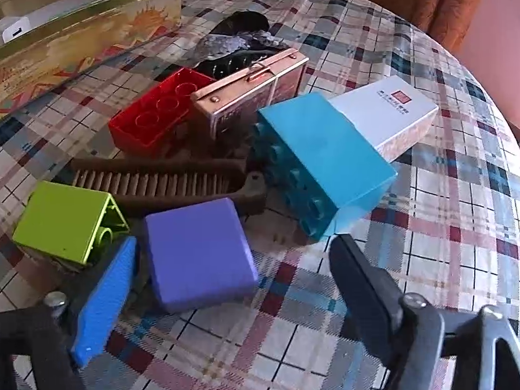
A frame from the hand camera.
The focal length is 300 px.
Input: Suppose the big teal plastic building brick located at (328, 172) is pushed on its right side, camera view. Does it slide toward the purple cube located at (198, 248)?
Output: yes
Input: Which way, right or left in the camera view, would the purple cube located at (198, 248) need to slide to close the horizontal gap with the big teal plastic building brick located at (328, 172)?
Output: right
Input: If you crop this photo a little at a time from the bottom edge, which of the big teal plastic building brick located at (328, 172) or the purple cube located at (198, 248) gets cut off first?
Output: the purple cube
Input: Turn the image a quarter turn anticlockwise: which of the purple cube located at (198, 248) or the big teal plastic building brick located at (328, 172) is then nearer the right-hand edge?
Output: the purple cube
